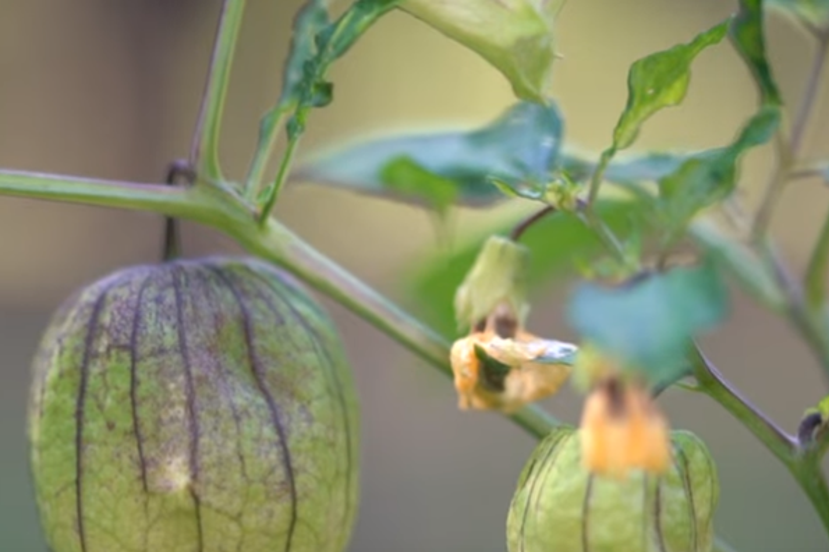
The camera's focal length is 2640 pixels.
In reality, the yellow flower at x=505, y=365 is 1.1 cm wide.
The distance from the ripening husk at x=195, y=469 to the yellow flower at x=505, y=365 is 2.9 cm.
